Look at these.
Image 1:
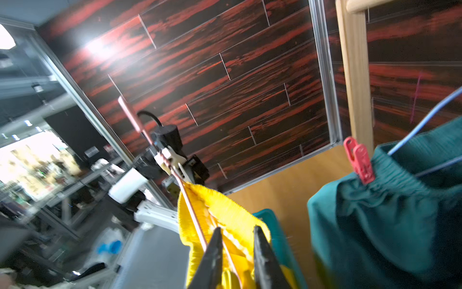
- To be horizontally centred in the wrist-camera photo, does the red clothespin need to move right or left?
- Left
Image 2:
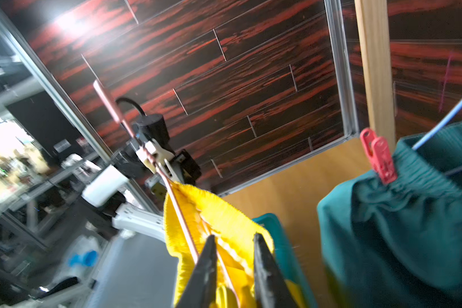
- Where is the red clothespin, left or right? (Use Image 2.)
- Right
